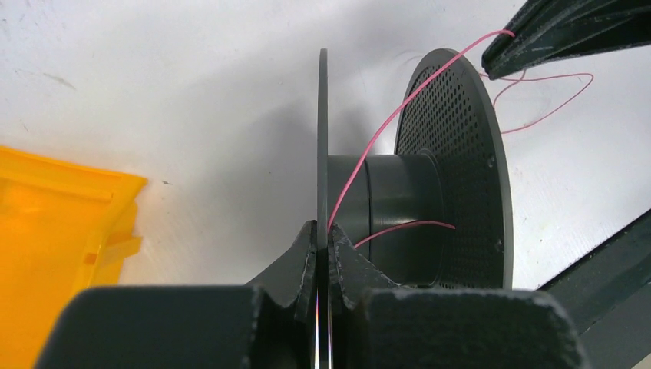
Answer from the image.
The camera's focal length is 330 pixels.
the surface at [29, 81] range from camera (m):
0.27
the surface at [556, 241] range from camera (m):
0.35
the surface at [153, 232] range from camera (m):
0.28
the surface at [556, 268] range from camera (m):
0.35
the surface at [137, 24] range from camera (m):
0.29
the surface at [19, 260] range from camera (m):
0.26
